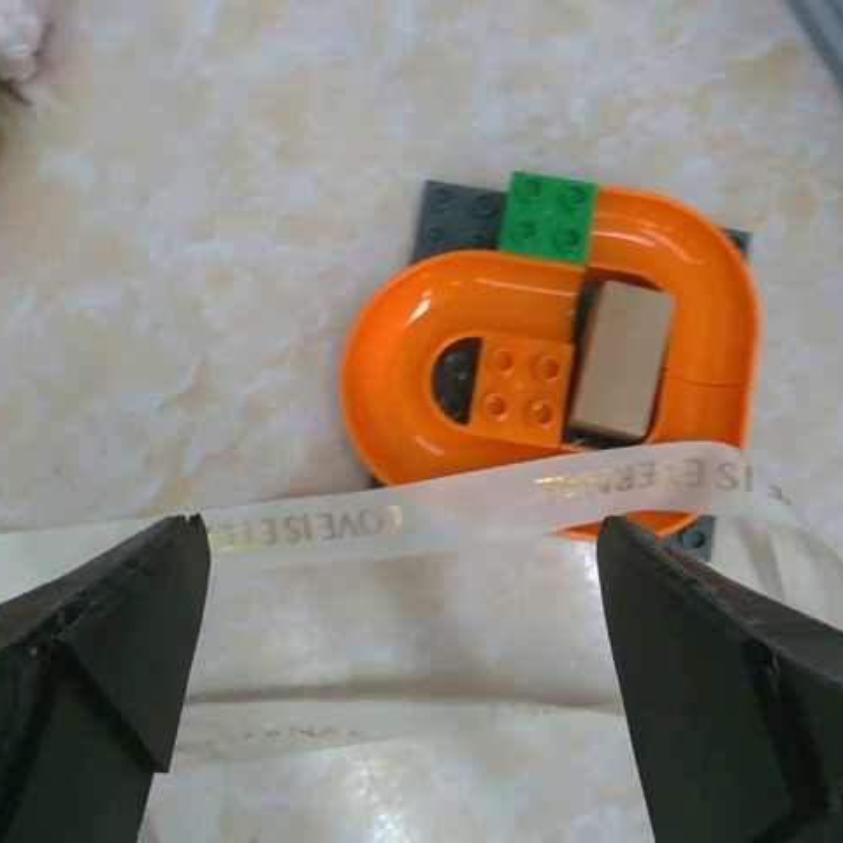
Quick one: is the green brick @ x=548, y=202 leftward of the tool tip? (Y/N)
N

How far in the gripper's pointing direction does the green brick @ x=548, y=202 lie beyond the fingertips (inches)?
Looks like 6.2 in.

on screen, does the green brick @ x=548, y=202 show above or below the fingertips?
The green brick @ x=548, y=202 appears above the fingertips in the photo.

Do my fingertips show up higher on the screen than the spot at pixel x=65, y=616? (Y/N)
Y.

